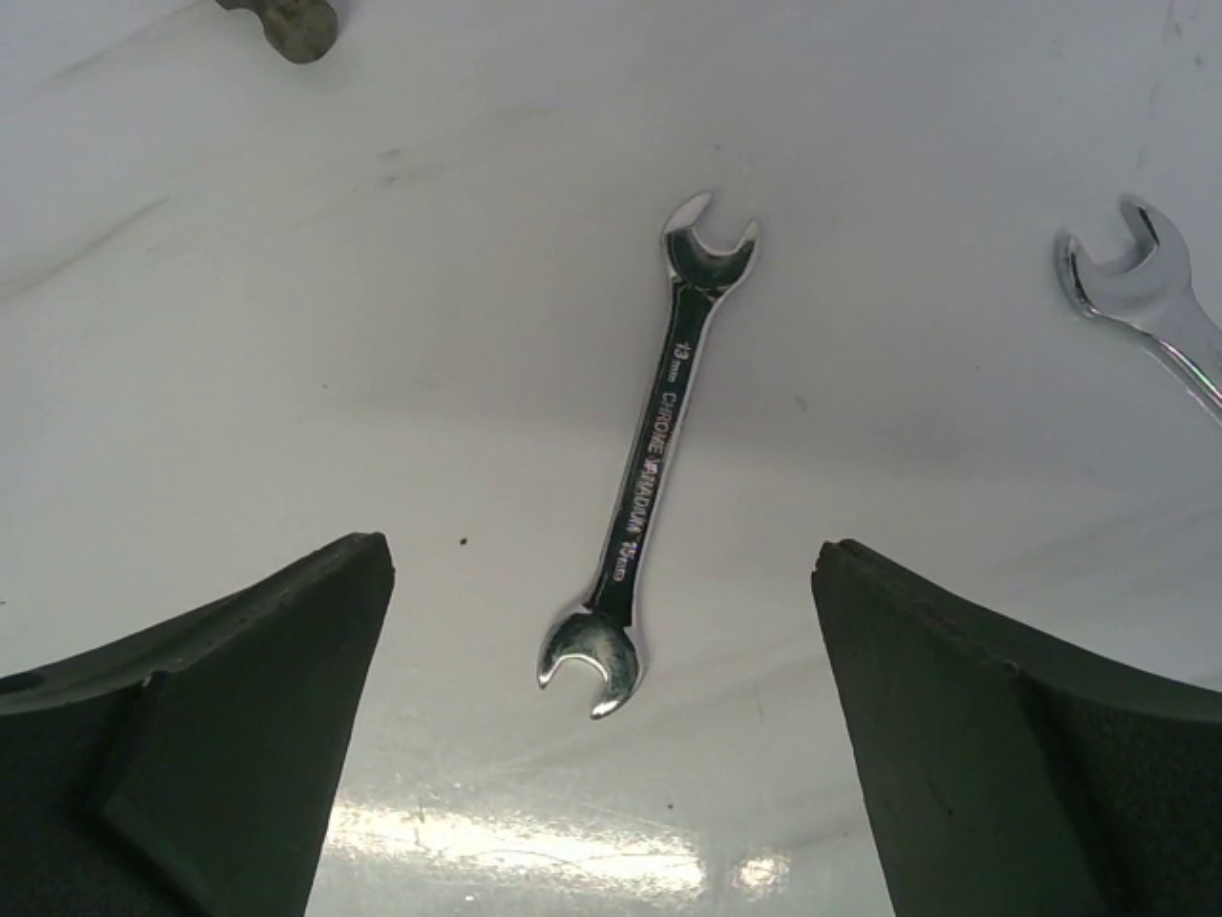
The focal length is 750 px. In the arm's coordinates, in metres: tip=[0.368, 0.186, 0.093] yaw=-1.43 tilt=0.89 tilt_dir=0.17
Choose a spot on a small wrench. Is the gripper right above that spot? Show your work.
Small wrench: pixel (592, 635)
Where the gripper would land: (608, 525)
Error right in the picture ≈ -0.005 m
Error up in the picture ≈ -0.034 m
Picture right, in the arm's axes = (cos(yaw), sin(yaw)) = (cos(-1.43), sin(-1.43)) = (0.140, -0.990)
Picture up, in the arm's axes = (-sin(yaw), cos(yaw)) = (0.990, 0.140)
Move = error right × picture right + error up × picture up = -0.005 × (0.140, -0.990) + (-0.034) × (0.990, 0.140) = (-0.034, 0.000) m
New position = tip + move = (0.368, 0.186) + (-0.034, 0.000) = (0.334, 0.186) m
Distance to move = √((-0.034)² + 0.000²) = 0.034 m
Lined up (within 0.02 m)? 0.034 ≥ 0.02, so no
